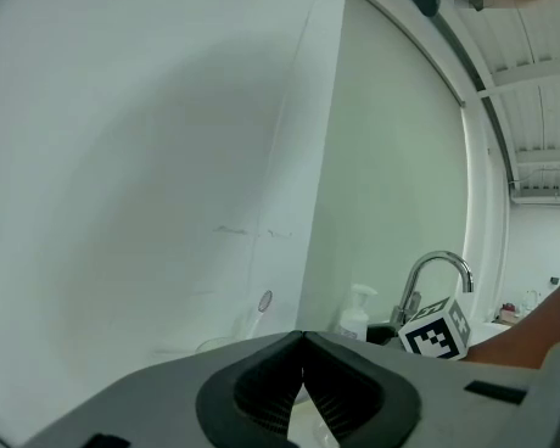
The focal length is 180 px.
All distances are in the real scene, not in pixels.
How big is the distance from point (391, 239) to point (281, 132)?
56.3 cm

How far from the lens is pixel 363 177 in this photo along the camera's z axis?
55.3cm

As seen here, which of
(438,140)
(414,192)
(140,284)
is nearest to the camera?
(140,284)

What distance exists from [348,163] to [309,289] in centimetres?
39.4

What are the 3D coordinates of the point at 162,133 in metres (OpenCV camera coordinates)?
(-0.164, -0.126, 0.226)

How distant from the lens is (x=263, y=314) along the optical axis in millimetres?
274

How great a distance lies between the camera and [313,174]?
31.0 cm

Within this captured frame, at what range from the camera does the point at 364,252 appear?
1.823ft

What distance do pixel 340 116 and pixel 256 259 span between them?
51.9 centimetres

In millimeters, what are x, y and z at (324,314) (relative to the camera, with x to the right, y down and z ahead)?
(129, 271, 496)

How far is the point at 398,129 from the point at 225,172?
76.2 centimetres

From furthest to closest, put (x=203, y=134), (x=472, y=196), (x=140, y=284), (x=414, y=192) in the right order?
(x=472, y=196) > (x=414, y=192) > (x=203, y=134) > (x=140, y=284)

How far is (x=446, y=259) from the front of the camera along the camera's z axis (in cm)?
28.9

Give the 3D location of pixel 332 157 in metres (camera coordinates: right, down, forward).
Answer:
(0.150, -0.196, 0.509)

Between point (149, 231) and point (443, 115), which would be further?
point (443, 115)

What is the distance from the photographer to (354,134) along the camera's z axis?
0.543m

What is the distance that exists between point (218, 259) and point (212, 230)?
0.137 ft

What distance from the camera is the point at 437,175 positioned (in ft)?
2.585

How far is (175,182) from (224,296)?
0.173 meters

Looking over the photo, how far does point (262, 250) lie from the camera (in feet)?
0.909

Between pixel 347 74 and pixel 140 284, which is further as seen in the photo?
pixel 347 74

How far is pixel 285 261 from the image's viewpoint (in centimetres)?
29.0
